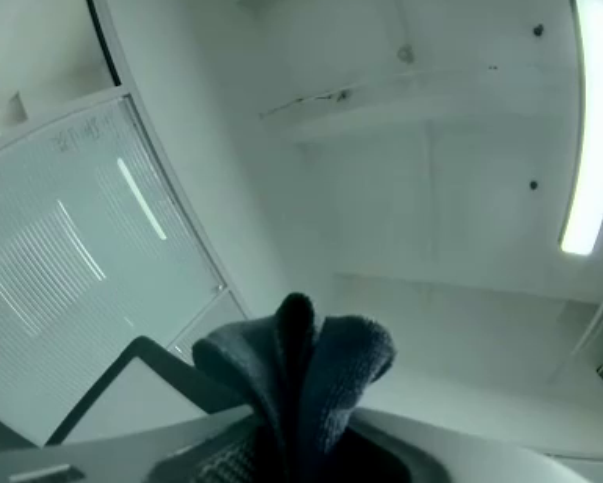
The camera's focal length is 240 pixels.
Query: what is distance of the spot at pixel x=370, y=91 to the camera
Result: 1.66 m.
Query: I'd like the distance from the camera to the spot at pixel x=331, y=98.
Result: 1.83 m.
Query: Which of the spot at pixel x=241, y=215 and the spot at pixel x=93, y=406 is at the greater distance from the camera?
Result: The spot at pixel x=241, y=215.
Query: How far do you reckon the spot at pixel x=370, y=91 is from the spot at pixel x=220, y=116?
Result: 1.09 m.
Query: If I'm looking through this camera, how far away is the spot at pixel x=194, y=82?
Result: 1.32 m.
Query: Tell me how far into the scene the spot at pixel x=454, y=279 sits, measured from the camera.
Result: 2.11 m.
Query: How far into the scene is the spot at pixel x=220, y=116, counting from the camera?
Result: 1.49 m.
